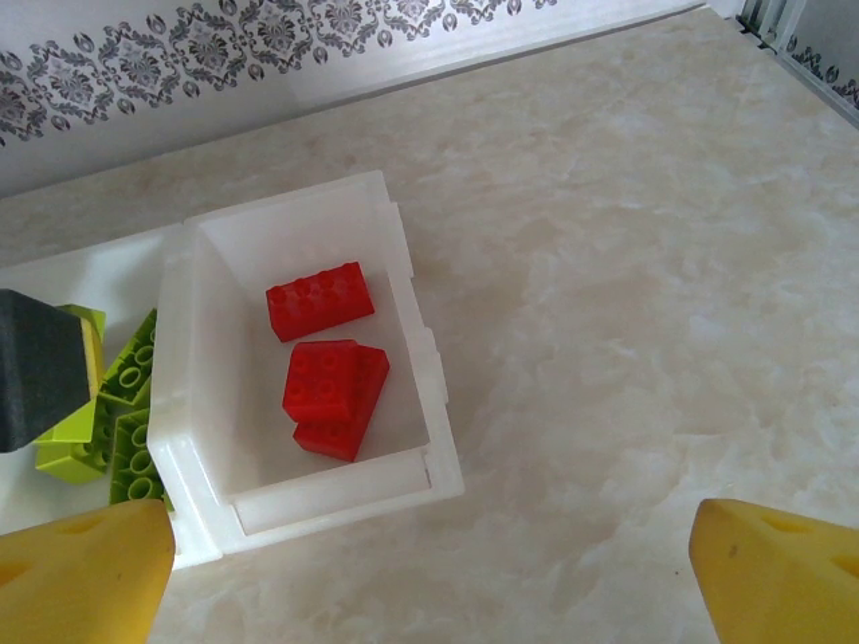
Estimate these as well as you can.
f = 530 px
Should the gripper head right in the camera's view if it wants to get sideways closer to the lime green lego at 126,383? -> no
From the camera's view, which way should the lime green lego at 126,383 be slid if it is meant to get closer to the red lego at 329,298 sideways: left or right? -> right
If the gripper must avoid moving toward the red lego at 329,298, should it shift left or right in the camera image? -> right
